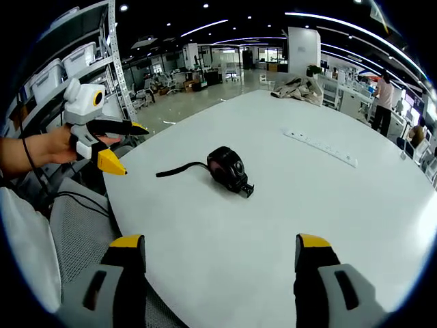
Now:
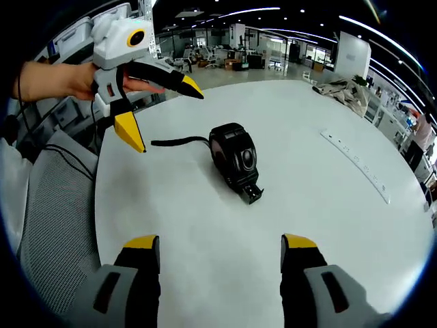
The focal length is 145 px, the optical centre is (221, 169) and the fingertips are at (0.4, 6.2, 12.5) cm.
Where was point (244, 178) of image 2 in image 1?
[239, 181]
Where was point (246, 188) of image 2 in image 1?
[242, 188]
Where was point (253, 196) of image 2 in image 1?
[248, 191]
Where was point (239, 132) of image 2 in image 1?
[229, 152]
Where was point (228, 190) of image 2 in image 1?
[229, 193]
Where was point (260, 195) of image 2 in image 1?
[253, 189]
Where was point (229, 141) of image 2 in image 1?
[224, 159]
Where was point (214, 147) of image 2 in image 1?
[213, 166]
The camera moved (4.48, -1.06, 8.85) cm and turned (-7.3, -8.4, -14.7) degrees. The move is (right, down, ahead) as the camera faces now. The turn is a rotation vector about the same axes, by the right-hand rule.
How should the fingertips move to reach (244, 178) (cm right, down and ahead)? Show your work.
Match in image 1: (239, 181)
Lens distortion: small
Corrected for the turn = (239, 181) rotated by (7.3, 8.4, 14.7) degrees = (259, 170)
Parallax in x = 259 - 244 = 15 px
Pixels from centre = 259 - 221 = 38 px
Depth = (focal length · move right - pixels from centre · move ahead) / parallax = (145 · 4.48 - 38 · 8.85) / 15 = (649.6 - 336.3) / 15 = 313.3 / 15 = 20.9 cm
Right of the camera = (x - centre x) · depth / focal length = (244 - 221) · 20.9 / 145 = 3.3 cm
Down from the camera = (y - centre y) · depth / focal length = (178 - 169) · 20.9 / 145 = 1.3 cm
From the fingertips = (right, down, depth) - fingertips = (3.3, 1.3, 20.9) - (0.4, 6.2, 12.5) = (2.9, -4.9, 8.4) cm
Between the fingers? no
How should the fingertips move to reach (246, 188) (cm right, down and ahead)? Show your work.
Match in image 1: (242, 188)
Lens distortion: small
Corrected for the turn = (242, 188) rotated by (7.3, 8.4, 14.7) degrees = (260, 177)
Parallax in x = 260 - 246 = 14 px
Pixels from centre = 260 - 221 = 39 px
Depth = (focal length · move right - pixels from centre · move ahead) / parallax = (145 · 4.48 - 39 · 8.85) / 14 = (649.6 - 345.15) / 14 = 304.45 / 14 = 21.7 cm
Right of the camera ≈ 4.0 cm
Down from the camera ≈ 3.1 cm
From the fingertips = (right, down, depth) - fingertips = (4.0, 3.1, 21.7) - (0.4, 6.2, 12.5) = (3.6, -3.1, 9.2) cm
Between the fingers? no
